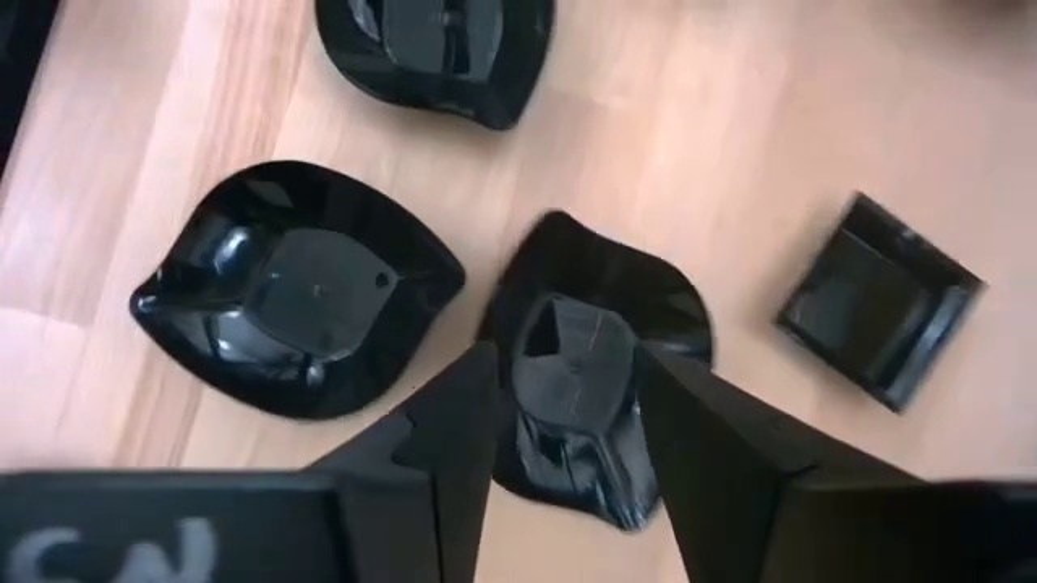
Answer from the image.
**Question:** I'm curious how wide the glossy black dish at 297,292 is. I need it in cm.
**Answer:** 8.8 centimetres.

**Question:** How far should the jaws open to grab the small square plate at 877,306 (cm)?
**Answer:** 6.1 centimetres.

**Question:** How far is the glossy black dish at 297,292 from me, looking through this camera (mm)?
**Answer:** 198 millimetres.

